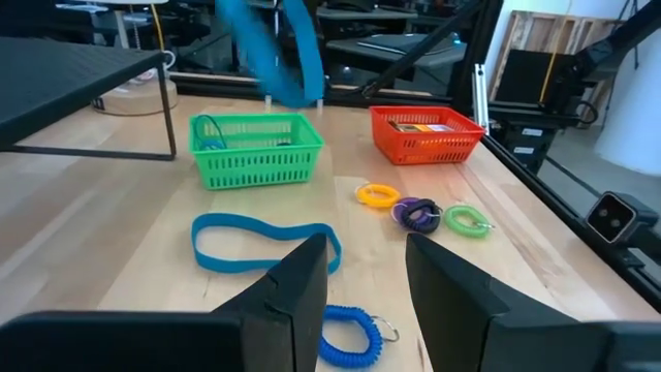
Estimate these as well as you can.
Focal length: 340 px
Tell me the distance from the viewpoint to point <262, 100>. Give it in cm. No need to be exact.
85 cm

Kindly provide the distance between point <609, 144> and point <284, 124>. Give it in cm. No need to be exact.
254 cm

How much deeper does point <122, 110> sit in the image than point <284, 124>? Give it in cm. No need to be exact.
10 cm

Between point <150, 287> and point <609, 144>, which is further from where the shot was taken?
Point <609, 144>

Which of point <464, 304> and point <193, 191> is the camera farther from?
Point <193, 191>

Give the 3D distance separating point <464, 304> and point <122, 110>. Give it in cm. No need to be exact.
79 cm

